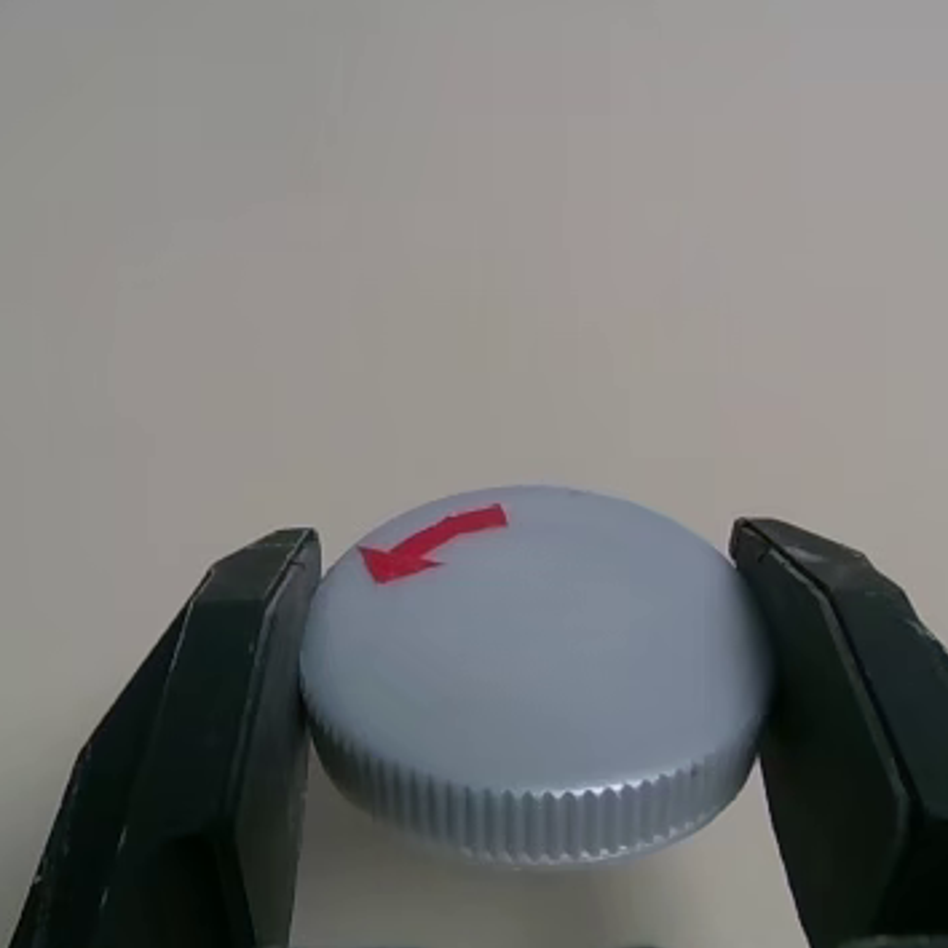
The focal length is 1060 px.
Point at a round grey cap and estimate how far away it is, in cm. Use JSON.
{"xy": [534, 662], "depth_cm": 10.8}
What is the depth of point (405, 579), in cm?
11.9
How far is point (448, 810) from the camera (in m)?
0.098
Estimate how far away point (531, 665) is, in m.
0.108
